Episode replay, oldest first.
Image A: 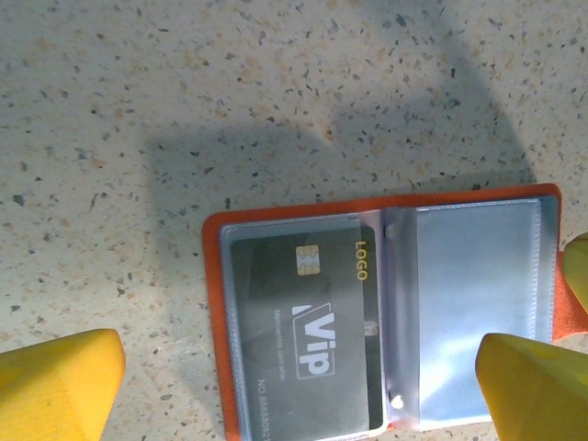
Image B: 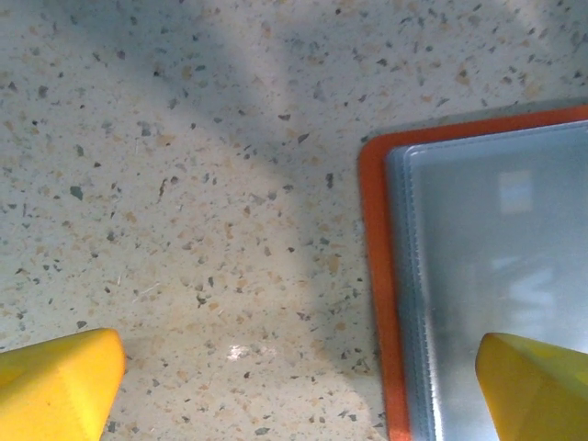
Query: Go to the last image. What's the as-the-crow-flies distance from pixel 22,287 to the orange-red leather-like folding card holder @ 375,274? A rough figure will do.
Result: 0.11 m
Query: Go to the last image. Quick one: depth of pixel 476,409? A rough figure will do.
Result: 0.10 m
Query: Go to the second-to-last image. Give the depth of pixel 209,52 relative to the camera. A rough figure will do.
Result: 0.13 m
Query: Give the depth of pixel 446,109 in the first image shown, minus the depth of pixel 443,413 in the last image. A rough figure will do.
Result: 0.04 m
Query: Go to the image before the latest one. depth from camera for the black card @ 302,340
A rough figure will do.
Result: 0.14 m
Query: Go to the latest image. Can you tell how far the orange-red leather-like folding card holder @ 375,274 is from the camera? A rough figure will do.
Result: 0.11 m
